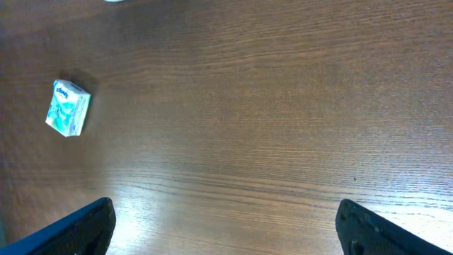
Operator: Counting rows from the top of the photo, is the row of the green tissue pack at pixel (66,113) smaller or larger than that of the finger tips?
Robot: smaller
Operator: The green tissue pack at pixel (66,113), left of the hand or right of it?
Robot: left
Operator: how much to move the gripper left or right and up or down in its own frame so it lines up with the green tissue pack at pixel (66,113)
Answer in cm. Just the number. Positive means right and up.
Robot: [-24.1, -5.4]
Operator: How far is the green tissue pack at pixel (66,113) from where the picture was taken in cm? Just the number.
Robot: 34.5
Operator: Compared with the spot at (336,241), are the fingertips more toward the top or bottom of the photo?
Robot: top
